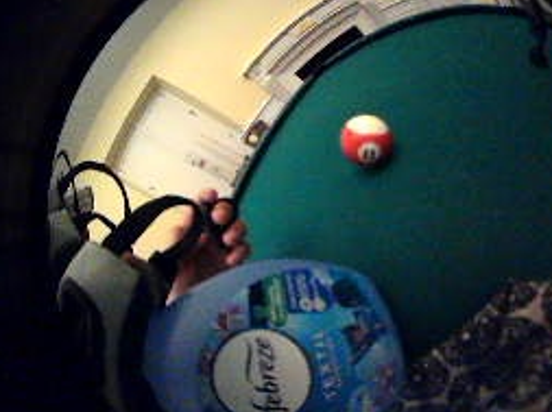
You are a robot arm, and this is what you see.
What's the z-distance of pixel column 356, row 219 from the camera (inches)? Roughly 7.3 in
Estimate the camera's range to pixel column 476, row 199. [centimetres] Roughly 7.2 cm
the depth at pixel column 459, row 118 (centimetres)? Roughly 10.1 cm
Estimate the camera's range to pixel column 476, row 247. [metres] Roughly 0.063 m
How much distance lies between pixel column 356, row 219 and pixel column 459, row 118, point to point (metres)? Roughly 0.170 m
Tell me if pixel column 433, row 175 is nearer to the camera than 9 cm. No
